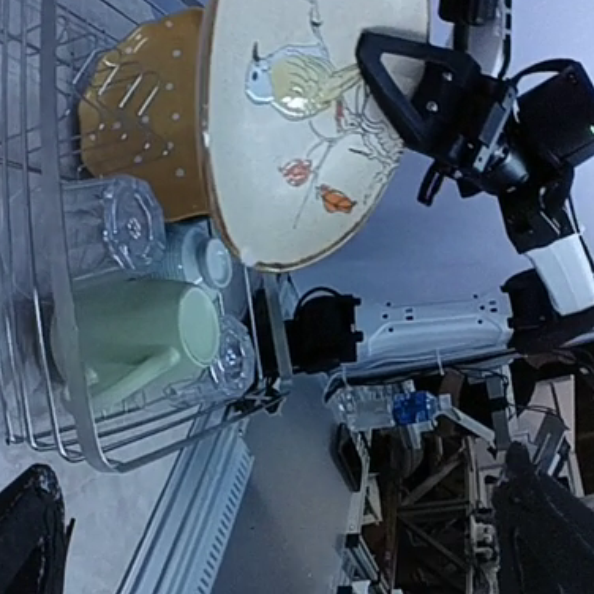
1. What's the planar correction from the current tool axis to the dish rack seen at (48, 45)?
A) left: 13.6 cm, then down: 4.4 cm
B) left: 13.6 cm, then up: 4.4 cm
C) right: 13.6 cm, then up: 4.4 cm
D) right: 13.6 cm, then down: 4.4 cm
B
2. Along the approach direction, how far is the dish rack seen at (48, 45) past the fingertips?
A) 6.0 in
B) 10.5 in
B
